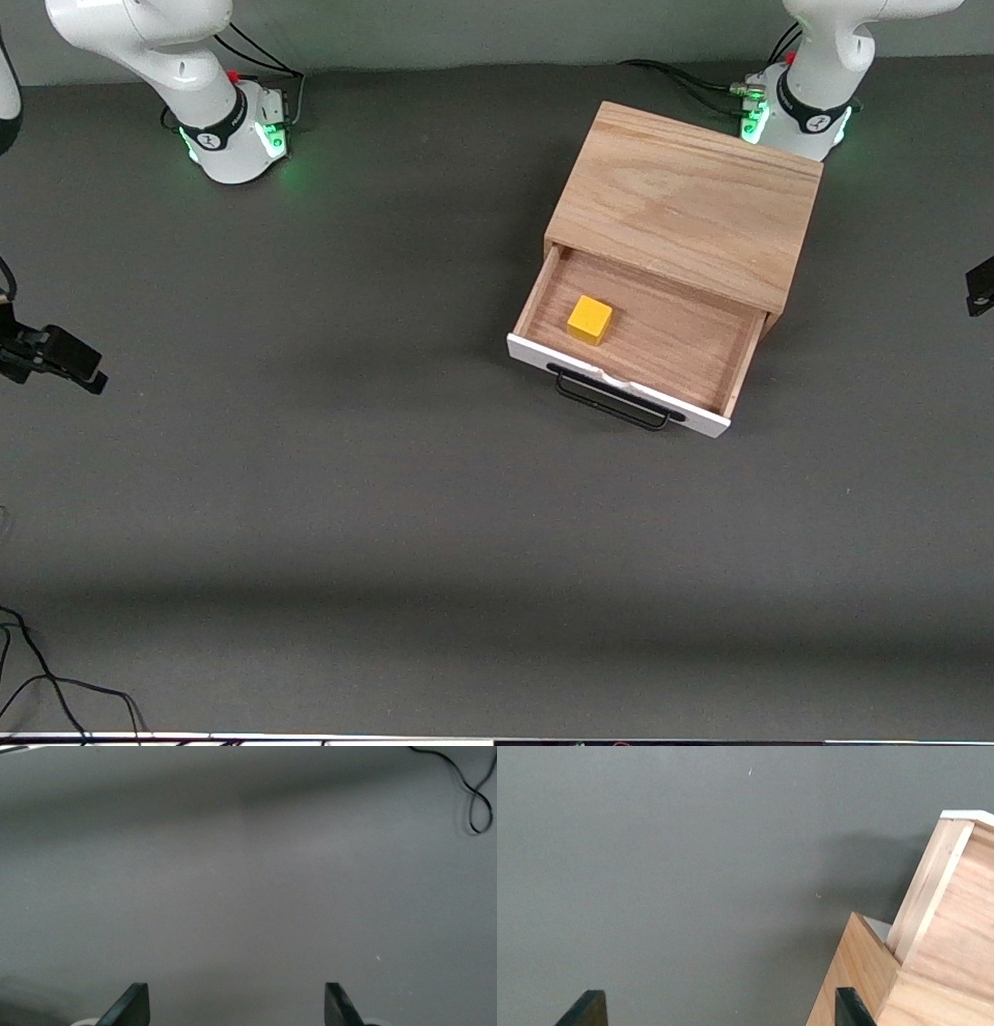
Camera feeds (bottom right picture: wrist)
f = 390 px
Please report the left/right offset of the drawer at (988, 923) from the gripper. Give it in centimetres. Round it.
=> Right by 30 cm
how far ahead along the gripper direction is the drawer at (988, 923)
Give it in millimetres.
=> 297 mm
